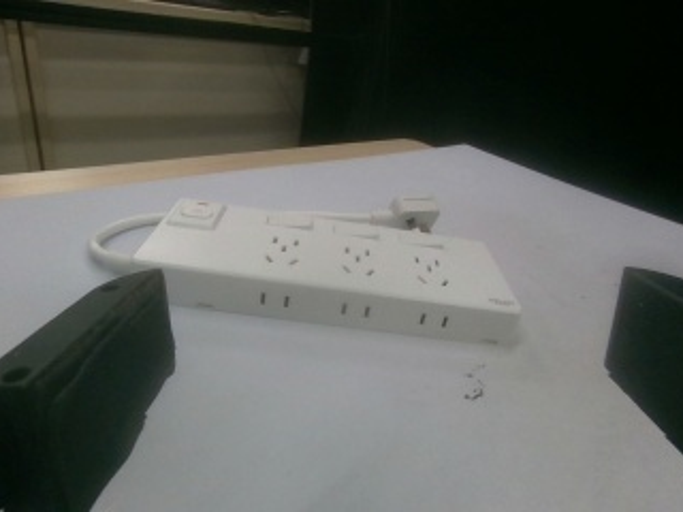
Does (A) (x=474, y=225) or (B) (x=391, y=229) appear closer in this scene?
(B) (x=391, y=229)

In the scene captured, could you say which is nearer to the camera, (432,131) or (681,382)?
(681,382)

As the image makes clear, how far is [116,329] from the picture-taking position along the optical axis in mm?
69

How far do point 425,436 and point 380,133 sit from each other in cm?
131.9

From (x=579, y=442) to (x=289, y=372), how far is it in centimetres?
13.8

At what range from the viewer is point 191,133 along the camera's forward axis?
64.29 inches

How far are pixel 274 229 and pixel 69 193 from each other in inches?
6.69

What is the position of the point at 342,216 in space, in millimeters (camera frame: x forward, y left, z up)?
(344, -1, 29)

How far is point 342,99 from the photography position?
157.2cm

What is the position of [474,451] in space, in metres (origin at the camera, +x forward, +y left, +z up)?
(0.197, -0.057, -0.083)

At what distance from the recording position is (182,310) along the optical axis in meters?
0.247

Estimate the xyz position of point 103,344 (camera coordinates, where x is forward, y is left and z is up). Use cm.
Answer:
(6.5, 3.4, -1.3)

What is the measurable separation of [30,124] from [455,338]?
1.398 meters

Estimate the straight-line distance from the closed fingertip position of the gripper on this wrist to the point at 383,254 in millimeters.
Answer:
176

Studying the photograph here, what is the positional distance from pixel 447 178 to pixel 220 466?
1.414 ft

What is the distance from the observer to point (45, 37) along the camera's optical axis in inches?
46.87

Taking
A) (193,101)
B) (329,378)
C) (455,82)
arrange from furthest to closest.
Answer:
(193,101) > (455,82) > (329,378)

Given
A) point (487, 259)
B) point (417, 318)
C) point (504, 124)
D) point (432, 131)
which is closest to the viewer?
point (417, 318)

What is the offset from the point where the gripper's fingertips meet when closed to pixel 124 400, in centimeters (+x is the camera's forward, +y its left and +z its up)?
(-4.2, 4.4, -1.6)

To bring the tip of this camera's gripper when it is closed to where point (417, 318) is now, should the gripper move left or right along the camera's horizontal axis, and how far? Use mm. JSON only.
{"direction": "right", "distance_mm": 31}

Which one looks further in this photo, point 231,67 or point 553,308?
point 231,67

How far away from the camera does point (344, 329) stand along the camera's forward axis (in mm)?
255

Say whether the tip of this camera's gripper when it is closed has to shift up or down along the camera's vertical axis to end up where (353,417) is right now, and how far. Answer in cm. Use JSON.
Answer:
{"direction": "down", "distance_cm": 6.4}

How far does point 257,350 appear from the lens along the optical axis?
0.751 feet

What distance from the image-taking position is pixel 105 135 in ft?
4.638

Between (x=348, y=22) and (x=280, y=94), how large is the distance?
471 millimetres

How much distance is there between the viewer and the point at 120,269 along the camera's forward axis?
263 mm
